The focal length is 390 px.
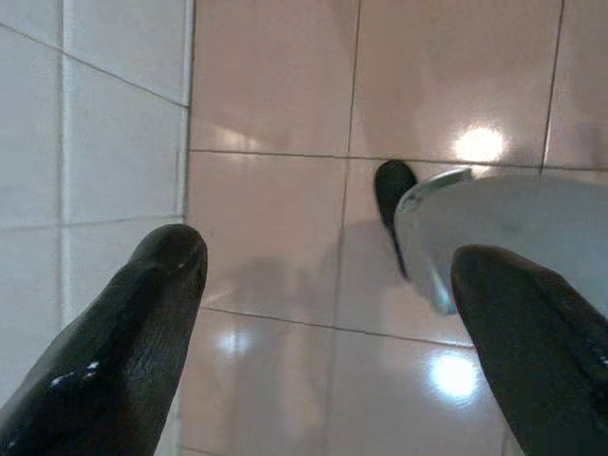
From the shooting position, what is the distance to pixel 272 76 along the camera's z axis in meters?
0.640

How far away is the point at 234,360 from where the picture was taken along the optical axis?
72.5 cm

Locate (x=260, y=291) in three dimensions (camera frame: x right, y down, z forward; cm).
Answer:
(-8.2, 11.6, 68.7)

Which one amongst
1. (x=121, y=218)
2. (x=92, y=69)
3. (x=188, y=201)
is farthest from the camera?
(x=188, y=201)

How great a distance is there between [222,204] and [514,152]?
47.7cm

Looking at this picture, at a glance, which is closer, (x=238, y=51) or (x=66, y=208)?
(x=66, y=208)

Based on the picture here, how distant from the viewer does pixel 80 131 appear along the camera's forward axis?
491mm

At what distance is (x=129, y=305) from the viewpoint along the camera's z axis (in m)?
0.065

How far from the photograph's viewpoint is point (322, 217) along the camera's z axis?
0.651 metres

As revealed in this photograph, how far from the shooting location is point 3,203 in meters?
0.418

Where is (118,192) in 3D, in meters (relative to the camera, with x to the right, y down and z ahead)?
(-0.279, -0.049, 0.569)

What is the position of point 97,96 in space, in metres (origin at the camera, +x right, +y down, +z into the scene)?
(-0.275, -0.170, 0.505)

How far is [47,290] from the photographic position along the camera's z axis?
486mm

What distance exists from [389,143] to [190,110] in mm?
351

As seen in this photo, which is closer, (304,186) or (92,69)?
(92,69)

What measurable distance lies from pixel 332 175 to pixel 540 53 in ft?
1.136

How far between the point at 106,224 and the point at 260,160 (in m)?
0.261

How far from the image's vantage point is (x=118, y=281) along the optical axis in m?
0.074

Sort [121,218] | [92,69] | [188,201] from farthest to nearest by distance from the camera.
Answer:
[188,201]
[121,218]
[92,69]

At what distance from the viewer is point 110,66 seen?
0.514 m

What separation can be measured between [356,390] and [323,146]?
16.73 inches

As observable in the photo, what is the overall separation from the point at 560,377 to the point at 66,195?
0.553 meters
